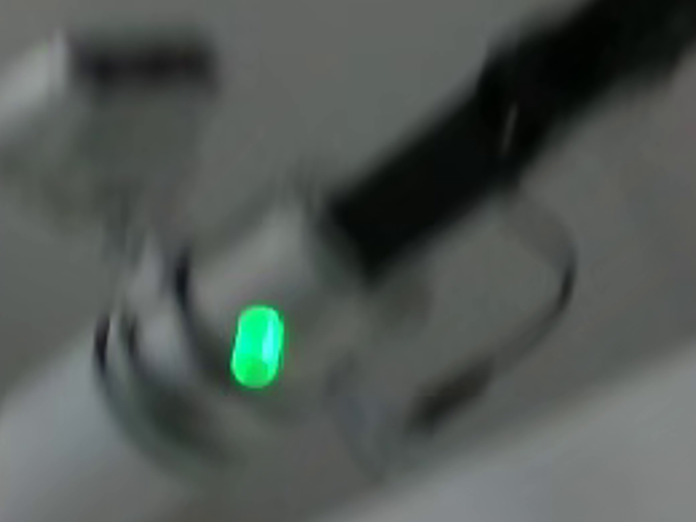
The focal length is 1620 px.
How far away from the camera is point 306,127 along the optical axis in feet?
2.843

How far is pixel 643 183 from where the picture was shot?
0.856 m

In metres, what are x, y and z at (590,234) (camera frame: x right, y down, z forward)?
(0.133, -0.015, 0.886)

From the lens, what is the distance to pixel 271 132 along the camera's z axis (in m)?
0.872

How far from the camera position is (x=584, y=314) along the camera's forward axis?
35.98 inches

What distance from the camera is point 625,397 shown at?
0.745 metres

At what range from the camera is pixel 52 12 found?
857 millimetres

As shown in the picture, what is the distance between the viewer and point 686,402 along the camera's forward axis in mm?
715

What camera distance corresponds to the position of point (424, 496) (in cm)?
74.7

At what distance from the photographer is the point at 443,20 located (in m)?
0.816

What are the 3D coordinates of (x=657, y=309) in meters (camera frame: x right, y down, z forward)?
(0.171, 0.027, 0.894)

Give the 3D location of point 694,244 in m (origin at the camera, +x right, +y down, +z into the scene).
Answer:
(0.185, -0.009, 0.863)
